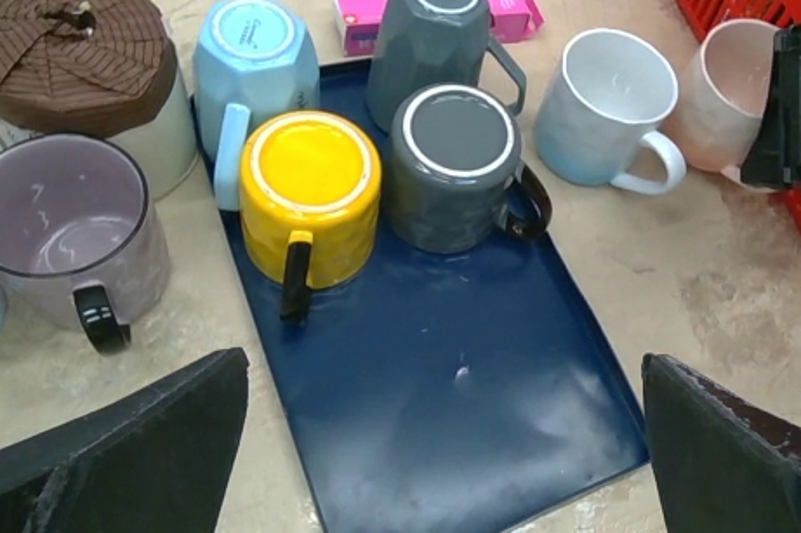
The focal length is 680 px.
State whether the white mug at <614, 85> lies to the right or left of the lilac mug at <58, 212> as seen in the image.
a. right b. left
a. right
which way should the gripper go, right or left, to line up with the yellow mug at <308, 198>?
a. right b. left
b. left
Considering only the vertical axis of the image, is the white mug at <614, 85> down or up from the yellow mug at <308, 198>?
a. down b. up
b. up
Relative to the dark grey mug at <456, 146>, where is the white mug at <614, 85> along the camera's left/right, up/down and forward/back axes?
a. right: 12 centimeters, down: 7 centimeters and forward: 11 centimeters b. right: 12 centimeters, up: 7 centimeters and forward: 11 centimeters c. left: 12 centimeters, up: 7 centimeters and forward: 11 centimeters d. left: 12 centimeters, down: 7 centimeters and forward: 11 centimeters
b. right: 12 centimeters, up: 7 centimeters and forward: 11 centimeters
In the image, is the lilac mug at <58, 212> up or down from the white mug at <614, 85>?
a. up b. down
b. down
